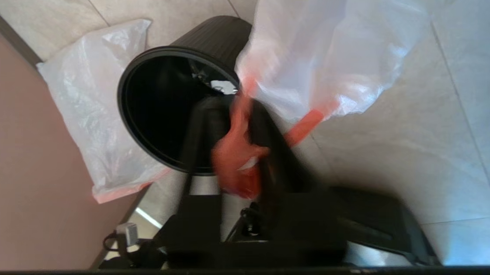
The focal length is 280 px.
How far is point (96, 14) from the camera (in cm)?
72.5
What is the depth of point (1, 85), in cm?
77.2
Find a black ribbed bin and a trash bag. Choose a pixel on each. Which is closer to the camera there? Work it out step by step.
Black ribbed bin: pixel (168, 75), depth ~ 62.0 cm
Trash bag: pixel (81, 72), depth ~ 74.8 cm
Depths: 62.0 < 74.8
Answer: black ribbed bin
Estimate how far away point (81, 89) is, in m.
0.766
